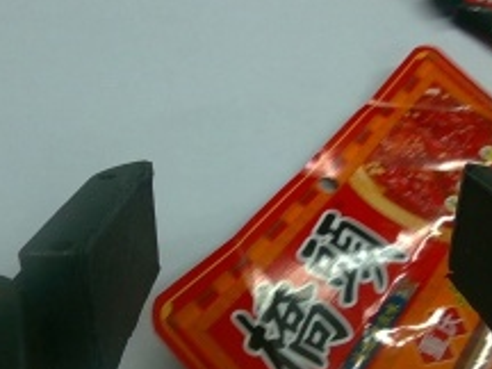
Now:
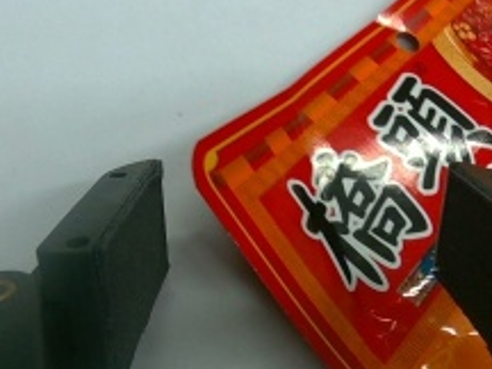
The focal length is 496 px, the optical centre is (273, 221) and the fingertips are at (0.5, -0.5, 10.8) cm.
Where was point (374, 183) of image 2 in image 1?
[304, 303]
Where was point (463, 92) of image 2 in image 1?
[374, 218]
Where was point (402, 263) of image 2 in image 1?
[329, 365]
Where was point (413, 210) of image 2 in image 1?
[336, 322]
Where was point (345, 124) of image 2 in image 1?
[278, 259]
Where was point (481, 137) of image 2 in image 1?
[391, 254]
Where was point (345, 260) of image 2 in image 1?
out of view
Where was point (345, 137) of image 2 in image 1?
[279, 270]
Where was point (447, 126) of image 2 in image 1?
[362, 249]
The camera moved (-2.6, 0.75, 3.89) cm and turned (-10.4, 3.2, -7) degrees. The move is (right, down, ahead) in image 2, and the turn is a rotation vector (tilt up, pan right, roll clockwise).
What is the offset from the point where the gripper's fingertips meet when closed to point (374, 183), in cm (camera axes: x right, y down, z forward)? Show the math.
Match in image 1: (304, 303)
Lens distortion: small
Corrected for the turn = (304, 303) rotated by (10.4, -3.2, 7) degrees = (271, 214)
Parallax in x = 271 - 374 = -103 px
Pixels from centre = 271 - 273 = -2 px
Depth = (focal length * move right - pixels from centre * move ahead) / parallax = (496 * (-2.6) - (-2) * 3.89) / (-103) = (-1289.6 - (-7.78)) / (-103) = -1281.82 / (-103) = 12.4 cm
Right of the camera = (x - centre x) * depth / focal length = (374 - 273) * 12.4 / 496 = 2.5 cm
Down from the camera = (y - centre y) * depth / focal length = (183 - 221) * 12.4 / 496 = -0.9 cm
From the fingertips = (right, down, depth) - fingertips = (2.5, -0.9, 12.4) - (0.5, -0.5, 10.8) = (2.0, -0.4, 1.6) cm
Between the fingers? no
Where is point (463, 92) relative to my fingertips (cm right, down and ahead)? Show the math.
Match in image 1: (374, 218)
Lens distortion: small
Corrected for the turn = (374, 218) rotated by (10.4, -3.2, 7) degrees = (352, 138)
Parallax in x = 352 - 463 = -111 px
Pixels from centre = 352 - 273 = 79 px
Depth = (focal length * move right - pixels from centre * move ahead) / parallax = (496 * (-2.6) - 79 * 3.89) / (-111) = (-1289.6 - 307.31) / (-111) = -1596.91 / (-111) = 14.4 cm
Right of the camera = (x - centre x) * depth / focal length = (463 - 273) * 14.4 / 496 = 5.5 cm
Down from the camera = (y - centre y) * depth / focal length = (92 - 221) * 14.4 / 496 = -3.7 cm
From the fingertips = (right, down, depth) - fingertips = (5.5, -3.7, 14.4) - (0.5, -0.5, 10.8) = (5.0, -3.2, 3.6) cm
Between the fingers? no
